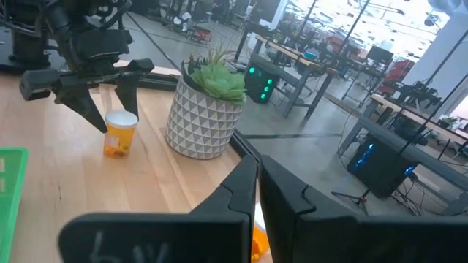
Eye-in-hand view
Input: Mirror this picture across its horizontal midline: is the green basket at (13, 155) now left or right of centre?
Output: left
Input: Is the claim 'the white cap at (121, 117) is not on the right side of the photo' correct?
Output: yes
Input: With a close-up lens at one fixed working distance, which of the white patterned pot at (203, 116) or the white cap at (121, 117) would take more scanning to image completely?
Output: the white patterned pot
